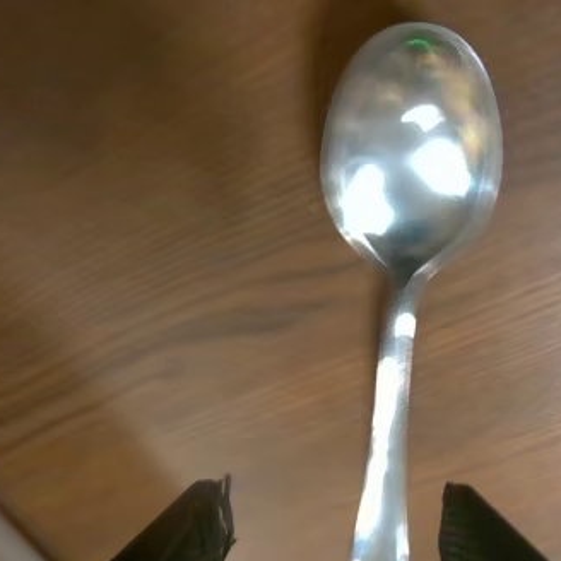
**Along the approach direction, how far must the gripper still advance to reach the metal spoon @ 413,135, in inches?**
Roughly 2.8 inches ahead of the tips.

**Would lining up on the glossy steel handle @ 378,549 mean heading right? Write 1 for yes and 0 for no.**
1

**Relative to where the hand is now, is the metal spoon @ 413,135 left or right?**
Looks like right.

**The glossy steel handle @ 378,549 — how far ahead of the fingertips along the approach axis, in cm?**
Something like 8.1 centimeters.

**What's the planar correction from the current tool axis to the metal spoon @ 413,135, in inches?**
Go 0.8 inches right and 2.1 inches up.

